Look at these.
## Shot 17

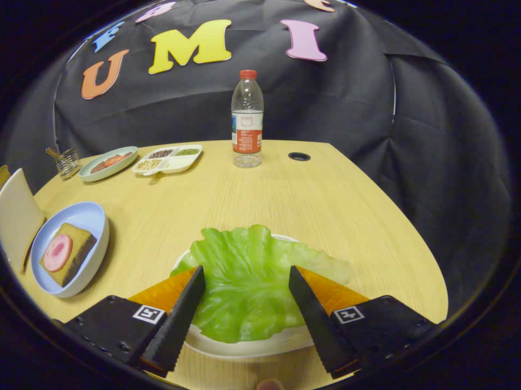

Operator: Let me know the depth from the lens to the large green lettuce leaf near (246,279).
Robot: 13.3 cm
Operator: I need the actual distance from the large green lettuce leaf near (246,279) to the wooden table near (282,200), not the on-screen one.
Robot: 15.6 cm
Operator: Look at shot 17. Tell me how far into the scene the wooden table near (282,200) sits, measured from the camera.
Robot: 26.4 cm
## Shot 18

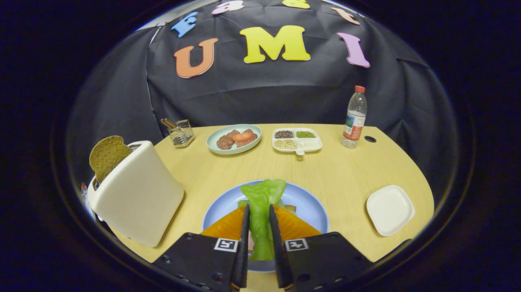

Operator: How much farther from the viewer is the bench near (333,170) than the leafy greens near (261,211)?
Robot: 16.4 cm
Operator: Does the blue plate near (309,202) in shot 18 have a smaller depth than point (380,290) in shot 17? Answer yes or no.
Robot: No
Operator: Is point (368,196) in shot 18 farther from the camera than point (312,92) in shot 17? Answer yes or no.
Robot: No
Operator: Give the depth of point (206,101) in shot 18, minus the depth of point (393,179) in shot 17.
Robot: 9.4 cm
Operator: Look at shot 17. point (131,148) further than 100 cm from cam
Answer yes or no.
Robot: No
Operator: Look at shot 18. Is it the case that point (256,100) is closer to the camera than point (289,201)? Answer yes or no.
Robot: No
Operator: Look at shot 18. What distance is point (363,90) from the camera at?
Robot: 25.9 cm
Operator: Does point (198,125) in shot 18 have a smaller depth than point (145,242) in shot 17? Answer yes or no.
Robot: No
